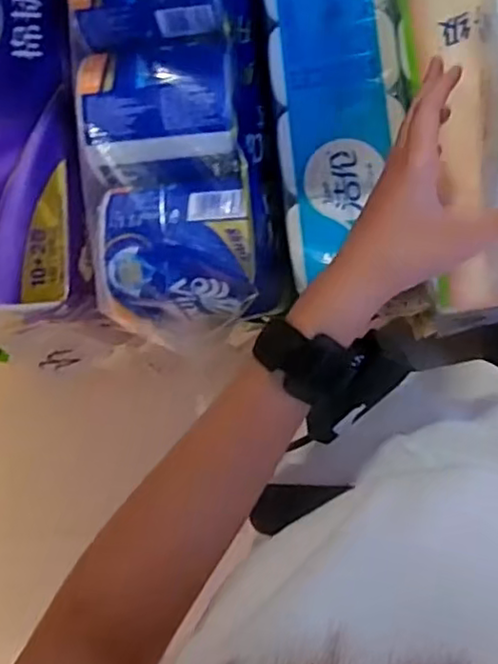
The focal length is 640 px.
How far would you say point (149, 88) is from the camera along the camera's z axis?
0.43 m

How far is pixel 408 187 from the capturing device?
351 mm

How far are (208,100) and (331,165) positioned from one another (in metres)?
0.10

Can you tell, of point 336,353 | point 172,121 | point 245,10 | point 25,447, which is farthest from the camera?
point 25,447

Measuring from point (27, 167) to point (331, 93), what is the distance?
0.752 feet

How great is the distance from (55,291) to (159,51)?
0.18 meters

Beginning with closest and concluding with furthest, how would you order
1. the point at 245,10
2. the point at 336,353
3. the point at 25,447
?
the point at 336,353 < the point at 245,10 < the point at 25,447

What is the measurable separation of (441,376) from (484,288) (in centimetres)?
8.3

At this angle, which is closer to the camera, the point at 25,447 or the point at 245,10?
the point at 245,10

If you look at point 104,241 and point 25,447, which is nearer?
point 104,241

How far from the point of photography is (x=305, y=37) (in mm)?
471

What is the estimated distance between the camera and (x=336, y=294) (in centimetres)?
35.4

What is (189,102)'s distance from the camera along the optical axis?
42.2cm

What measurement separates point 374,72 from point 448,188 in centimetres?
10.6

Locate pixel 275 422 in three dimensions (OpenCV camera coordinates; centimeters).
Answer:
(1.7, 4.7, 36.9)

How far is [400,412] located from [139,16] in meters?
0.33

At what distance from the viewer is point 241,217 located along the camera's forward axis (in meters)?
0.43

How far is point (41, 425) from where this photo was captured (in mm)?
1662

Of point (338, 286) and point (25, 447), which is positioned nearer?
point (338, 286)

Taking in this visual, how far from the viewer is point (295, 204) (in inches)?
18.74

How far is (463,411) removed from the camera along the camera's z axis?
449 millimetres

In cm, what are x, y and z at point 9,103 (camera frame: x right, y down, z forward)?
(-17.3, -16.9, 48.3)

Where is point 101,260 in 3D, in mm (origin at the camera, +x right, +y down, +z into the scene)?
(-94, -50, 441)
